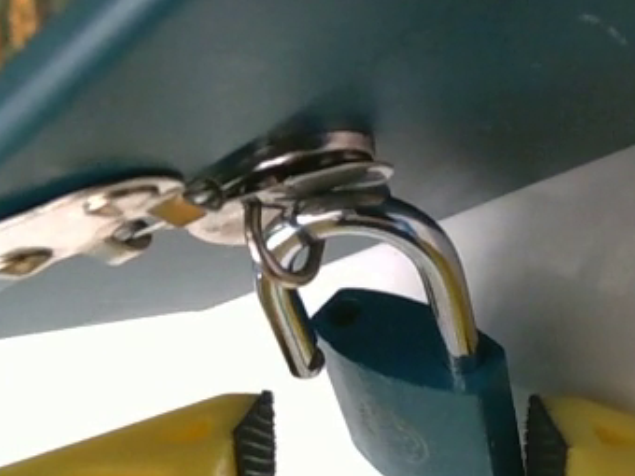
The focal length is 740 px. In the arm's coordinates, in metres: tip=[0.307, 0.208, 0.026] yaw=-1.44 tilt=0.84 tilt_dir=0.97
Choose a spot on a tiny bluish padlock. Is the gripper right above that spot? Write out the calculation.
Tiny bluish padlock: pixel (434, 424)
Spot straight below the gripper: (401, 430)
Gap right in the image ≈ 0.007 m
Gap up in the image ≈ 0.003 m
Image right, in the arm's axes = (cos(yaw), sin(yaw)) = (cos(-1.44), sin(-1.44)) = (0.130, -0.991)
Image up, in the arm's axes = (-sin(yaw), cos(yaw)) = (0.991, 0.130)
Move = gap right × image right + gap up × image up = 0.007 × (0.130, -0.991) + 0.003 × (0.991, 0.130) = (0.004, -0.007) m
New position = tip + move = (0.307, 0.208) + (0.004, -0.007) = (0.311, 0.201) m
Length of the move = √(0.004² + (-0.007)²) = 0.008 m
Lined up (within 0.02 m)? 0.008 < 0.02, so yes
